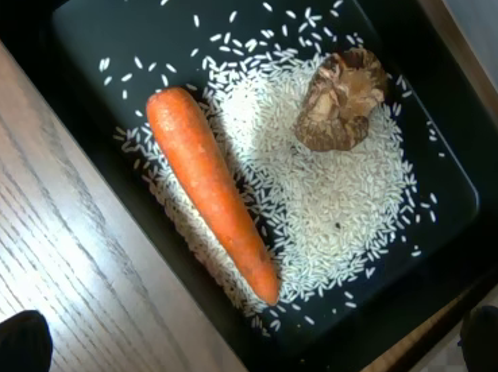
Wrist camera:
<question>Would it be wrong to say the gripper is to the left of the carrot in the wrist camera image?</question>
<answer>Yes</answer>
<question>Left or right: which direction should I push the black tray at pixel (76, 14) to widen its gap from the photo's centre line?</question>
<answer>Left</answer>
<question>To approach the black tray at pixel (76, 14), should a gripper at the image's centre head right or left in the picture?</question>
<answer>Left</answer>
